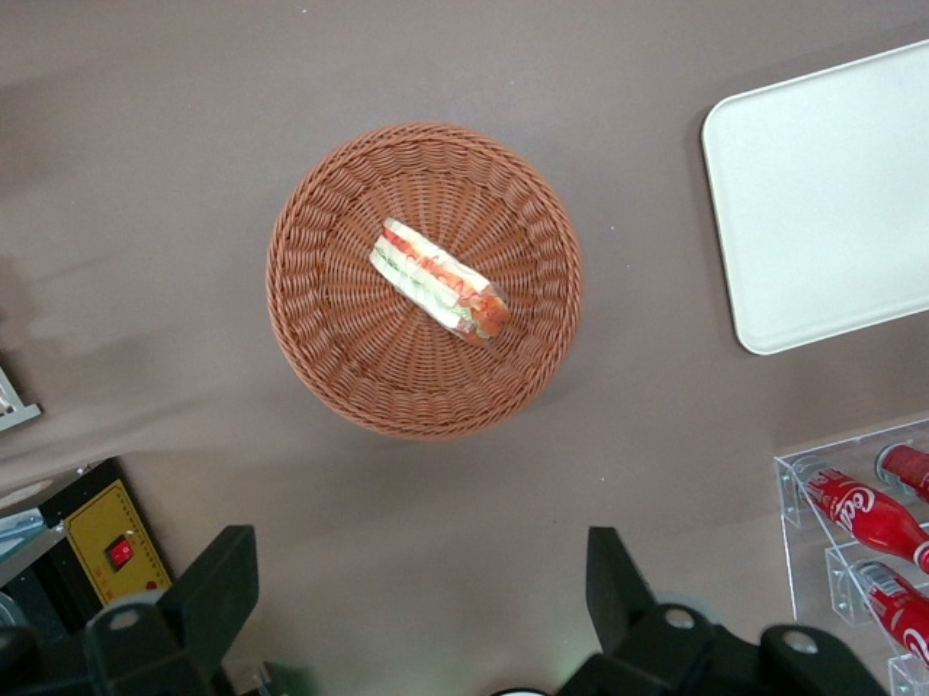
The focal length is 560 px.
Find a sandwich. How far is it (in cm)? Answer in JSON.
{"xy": [437, 279], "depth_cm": 47.2}
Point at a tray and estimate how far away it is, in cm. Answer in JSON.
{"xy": [828, 203], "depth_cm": 57.4}
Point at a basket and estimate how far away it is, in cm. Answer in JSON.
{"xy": [321, 337], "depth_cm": 56.2}
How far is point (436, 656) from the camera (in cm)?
67.2
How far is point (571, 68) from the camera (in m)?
0.539
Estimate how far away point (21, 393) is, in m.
0.582
